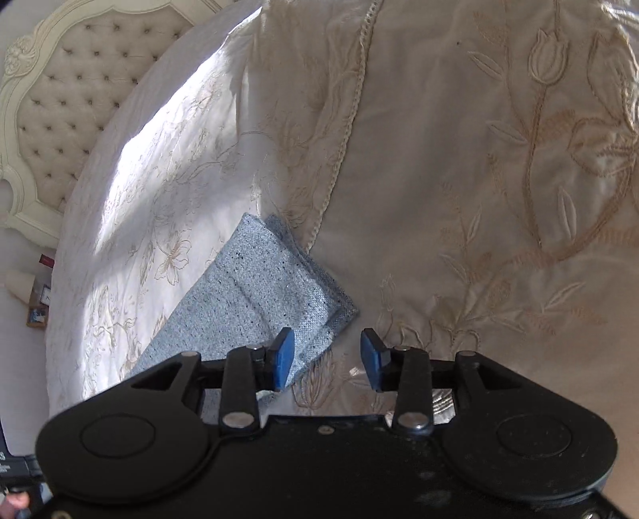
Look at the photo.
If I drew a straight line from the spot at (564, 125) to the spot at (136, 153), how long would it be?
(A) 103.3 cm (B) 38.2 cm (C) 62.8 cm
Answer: (A)
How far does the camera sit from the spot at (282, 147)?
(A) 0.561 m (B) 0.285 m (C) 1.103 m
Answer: (B)
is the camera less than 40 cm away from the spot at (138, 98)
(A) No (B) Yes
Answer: (A)
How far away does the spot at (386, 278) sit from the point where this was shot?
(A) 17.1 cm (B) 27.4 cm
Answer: (A)
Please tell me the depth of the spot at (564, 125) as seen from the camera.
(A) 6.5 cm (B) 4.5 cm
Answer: (A)
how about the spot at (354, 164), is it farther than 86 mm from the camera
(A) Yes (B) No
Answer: (A)
